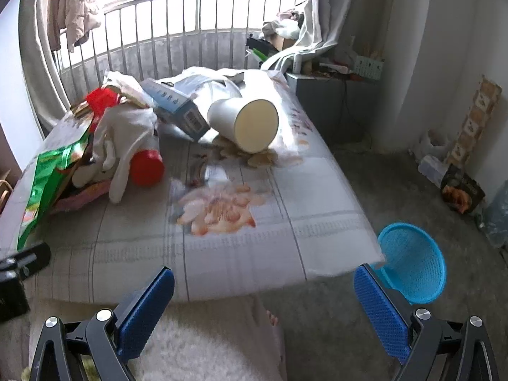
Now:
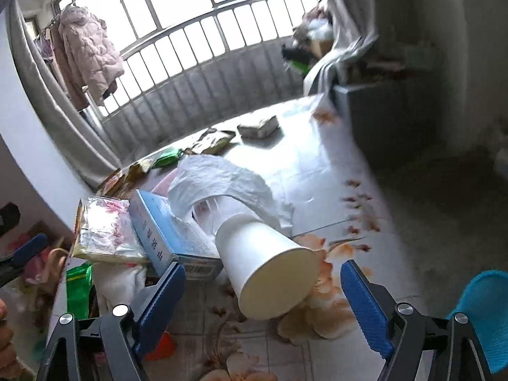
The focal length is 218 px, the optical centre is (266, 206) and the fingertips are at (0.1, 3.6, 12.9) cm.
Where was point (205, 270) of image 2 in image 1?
[197, 126]
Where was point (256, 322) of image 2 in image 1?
[231, 160]
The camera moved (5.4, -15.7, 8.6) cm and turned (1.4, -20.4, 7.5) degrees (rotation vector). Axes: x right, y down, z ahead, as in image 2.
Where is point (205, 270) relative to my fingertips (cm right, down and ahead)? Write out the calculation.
In image 1: (197, 126)
Lens distortion: too large to triangulate
Estimated depth ≈ 20.3 cm
Right of the camera ≈ -6.0 cm
Down from the camera ≈ 6.3 cm
From the fingertips = (right, down, depth) - fingertips = (-6.0, 6.3, 20.3) - (0.1, 3.6, 12.9) = (-6.1, 2.7, 7.4) cm
Would closing now pinch that exact spot? no
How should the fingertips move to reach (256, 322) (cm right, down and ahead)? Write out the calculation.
In image 1: (231, 160)
Lens distortion: too large to triangulate
Estimated depth ≈ 17.7 cm
Right of the camera ≈ -0.9 cm
Down from the camera ≈ 10.4 cm
From the fingertips = (right, down, depth) - fingertips = (-0.9, 10.4, 17.7) - (0.1, 3.6, 12.9) = (-1.0, 6.8, 4.8) cm
Would closing now pinch that exact spot? no
